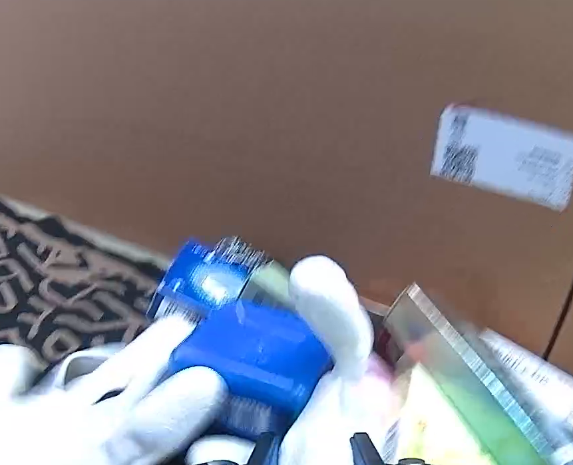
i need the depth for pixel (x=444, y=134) Around 27.0 cm.
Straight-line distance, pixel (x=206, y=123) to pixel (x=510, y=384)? Around 25.7 cm.
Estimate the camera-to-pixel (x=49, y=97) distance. Around 41.5 cm.
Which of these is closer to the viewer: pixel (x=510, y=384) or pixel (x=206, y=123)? Pixel (x=510, y=384).
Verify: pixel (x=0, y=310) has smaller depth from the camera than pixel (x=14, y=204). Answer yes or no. Yes.
